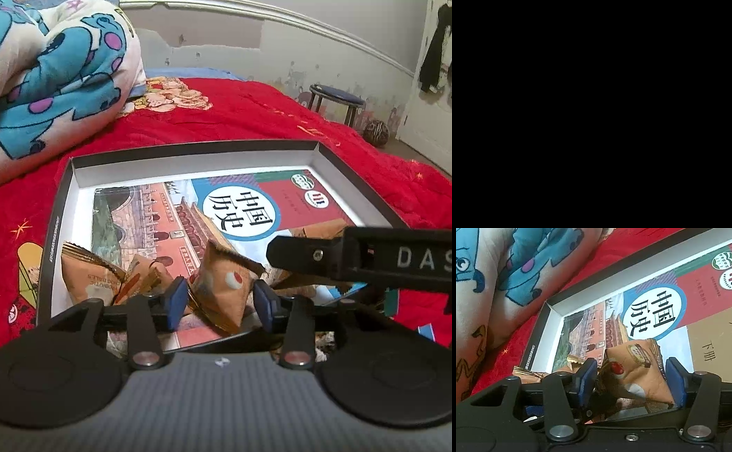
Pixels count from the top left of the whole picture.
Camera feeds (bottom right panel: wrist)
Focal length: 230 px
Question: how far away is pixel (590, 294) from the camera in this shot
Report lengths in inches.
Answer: The camera is 13.4 in from pixel (590, 294).

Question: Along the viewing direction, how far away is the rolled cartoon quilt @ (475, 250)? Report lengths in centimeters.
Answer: About 38.6 cm.

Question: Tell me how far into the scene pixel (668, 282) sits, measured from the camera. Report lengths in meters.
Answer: 0.259 m.

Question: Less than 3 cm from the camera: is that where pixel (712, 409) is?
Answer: No

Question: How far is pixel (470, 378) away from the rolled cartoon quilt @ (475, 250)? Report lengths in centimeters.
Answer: 24.5 cm or so.

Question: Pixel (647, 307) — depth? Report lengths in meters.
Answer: The camera is 0.262 m from pixel (647, 307).

